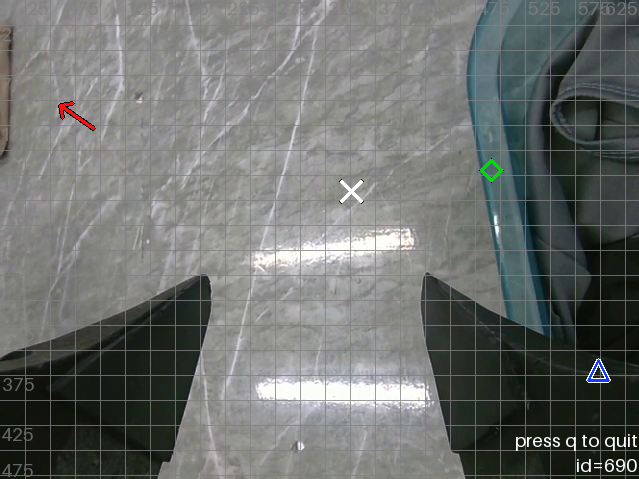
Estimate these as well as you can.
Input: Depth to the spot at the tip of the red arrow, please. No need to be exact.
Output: 50 centimeters
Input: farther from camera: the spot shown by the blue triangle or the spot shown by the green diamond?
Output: the spot shown by the green diamond
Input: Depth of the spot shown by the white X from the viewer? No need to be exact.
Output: 30 centimeters
